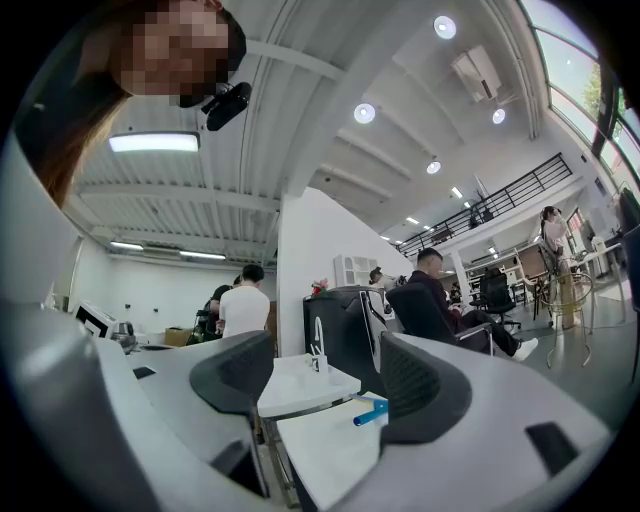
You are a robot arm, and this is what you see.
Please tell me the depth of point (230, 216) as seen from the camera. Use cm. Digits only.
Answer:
264.1
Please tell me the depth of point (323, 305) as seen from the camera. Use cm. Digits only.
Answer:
132.2
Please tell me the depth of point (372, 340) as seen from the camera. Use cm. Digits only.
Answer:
122.1
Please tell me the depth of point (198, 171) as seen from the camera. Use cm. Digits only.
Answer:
162.4
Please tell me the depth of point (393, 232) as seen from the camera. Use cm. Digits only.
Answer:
759.8
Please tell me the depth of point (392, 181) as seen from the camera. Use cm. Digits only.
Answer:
635.9
